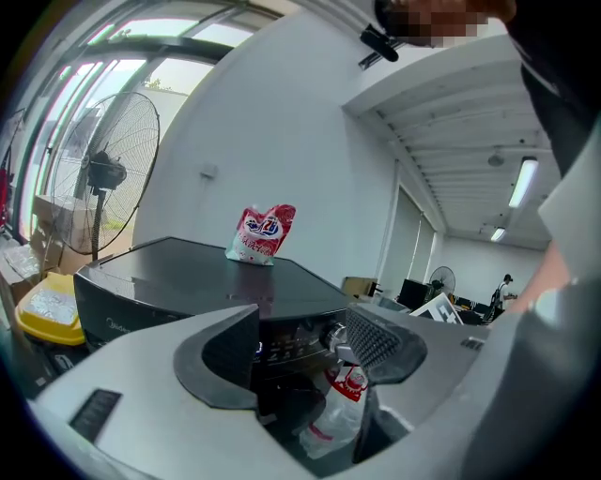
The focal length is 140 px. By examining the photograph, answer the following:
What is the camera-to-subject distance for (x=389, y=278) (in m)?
2.237

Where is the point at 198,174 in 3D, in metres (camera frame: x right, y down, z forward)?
(-0.626, -0.384, 0.696)

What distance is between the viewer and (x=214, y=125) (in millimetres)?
675

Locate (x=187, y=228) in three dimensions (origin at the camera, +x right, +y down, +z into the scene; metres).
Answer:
(-0.690, -0.061, 0.708)

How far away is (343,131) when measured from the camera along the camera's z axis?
1.155m

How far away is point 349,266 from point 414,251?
2483 mm

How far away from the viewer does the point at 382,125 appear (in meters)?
1.308

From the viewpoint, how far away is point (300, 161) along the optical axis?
0.996 m

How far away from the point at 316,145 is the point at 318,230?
0.710 m

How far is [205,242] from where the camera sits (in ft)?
2.527

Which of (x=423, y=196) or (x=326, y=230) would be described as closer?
(x=326, y=230)

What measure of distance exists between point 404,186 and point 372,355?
285.7 cm

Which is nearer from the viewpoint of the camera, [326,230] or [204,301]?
[204,301]

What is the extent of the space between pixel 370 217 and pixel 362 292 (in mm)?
868

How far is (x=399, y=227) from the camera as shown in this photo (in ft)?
7.158

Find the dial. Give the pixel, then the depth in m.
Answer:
[335, 338], 0.245 m

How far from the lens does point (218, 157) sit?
0.733m
